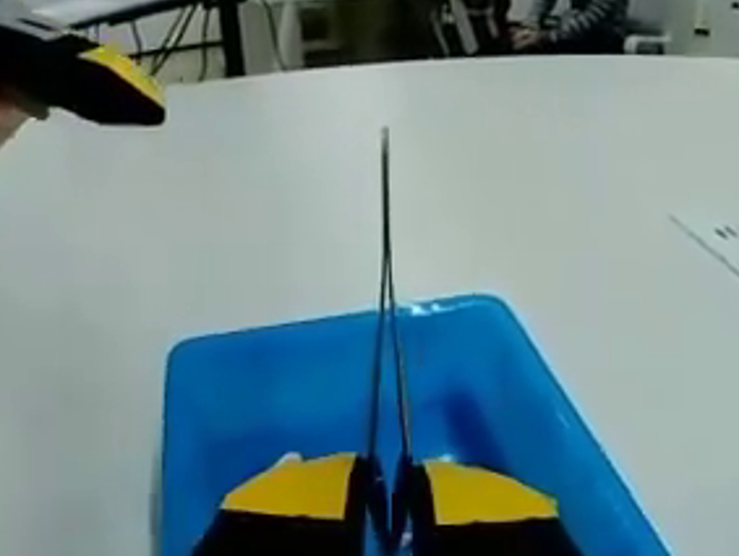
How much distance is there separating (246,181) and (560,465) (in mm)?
320

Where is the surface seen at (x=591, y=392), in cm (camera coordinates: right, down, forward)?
(9.5, 5.2, 22.4)

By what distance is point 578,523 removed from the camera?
144 millimetres

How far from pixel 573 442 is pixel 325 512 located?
9.2 centimetres

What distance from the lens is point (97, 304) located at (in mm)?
284

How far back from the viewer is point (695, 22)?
2.924 meters

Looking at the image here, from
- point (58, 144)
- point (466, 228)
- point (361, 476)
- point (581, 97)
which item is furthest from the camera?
point (581, 97)

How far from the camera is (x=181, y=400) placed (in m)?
0.169

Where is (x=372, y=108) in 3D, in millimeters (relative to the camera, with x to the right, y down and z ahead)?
(2, -170, 534)

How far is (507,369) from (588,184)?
25.1cm

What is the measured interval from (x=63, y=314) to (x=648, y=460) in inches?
11.72

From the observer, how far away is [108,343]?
0.259 metres

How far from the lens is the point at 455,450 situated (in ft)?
0.668

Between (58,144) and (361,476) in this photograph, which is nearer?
(361,476)

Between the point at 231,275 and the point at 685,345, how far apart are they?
245 millimetres

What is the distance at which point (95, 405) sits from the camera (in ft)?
0.735

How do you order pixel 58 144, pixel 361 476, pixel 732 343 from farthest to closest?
pixel 58 144 → pixel 732 343 → pixel 361 476

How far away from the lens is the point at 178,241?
0.337 metres

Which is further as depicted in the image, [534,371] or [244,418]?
[244,418]

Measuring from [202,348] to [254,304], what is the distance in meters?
0.104

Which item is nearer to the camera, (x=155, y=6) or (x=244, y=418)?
(x=244, y=418)

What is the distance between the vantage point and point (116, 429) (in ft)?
0.703

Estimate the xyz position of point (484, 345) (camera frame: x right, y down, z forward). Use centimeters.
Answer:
(4.2, 2.5, 19.9)
